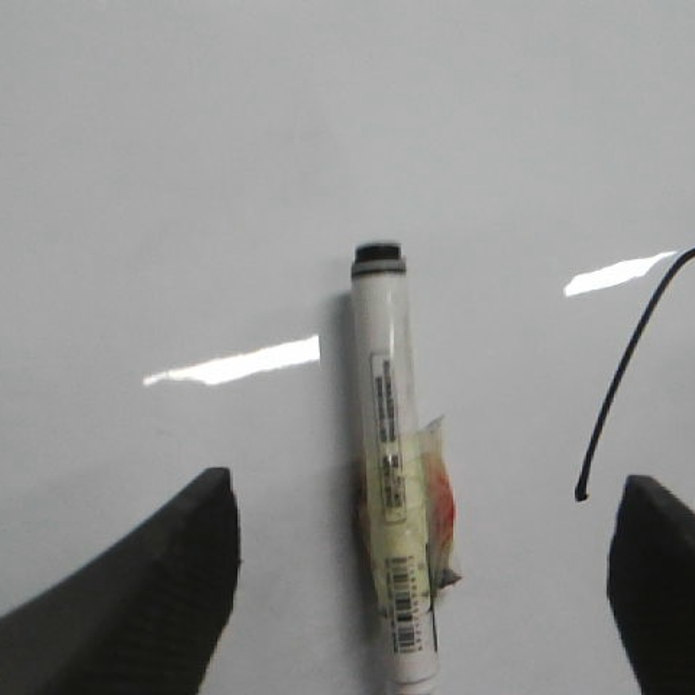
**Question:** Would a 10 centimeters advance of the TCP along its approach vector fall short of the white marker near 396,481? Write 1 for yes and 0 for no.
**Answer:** 0

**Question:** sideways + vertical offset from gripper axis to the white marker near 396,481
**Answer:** Left 0.8 centimeters / down 3.3 centimeters

